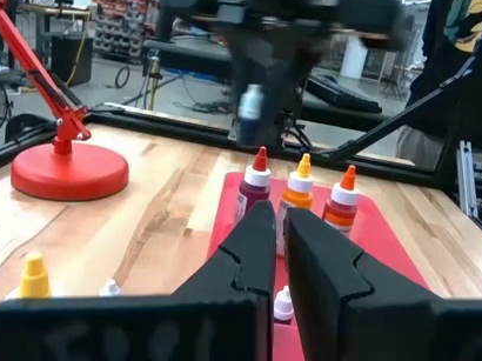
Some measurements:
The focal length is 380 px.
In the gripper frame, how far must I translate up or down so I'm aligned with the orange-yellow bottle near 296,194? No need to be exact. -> down by 13 centimetres
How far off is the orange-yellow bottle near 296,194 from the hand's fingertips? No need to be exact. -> 32 centimetres
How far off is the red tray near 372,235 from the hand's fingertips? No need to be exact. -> 41 centimetres
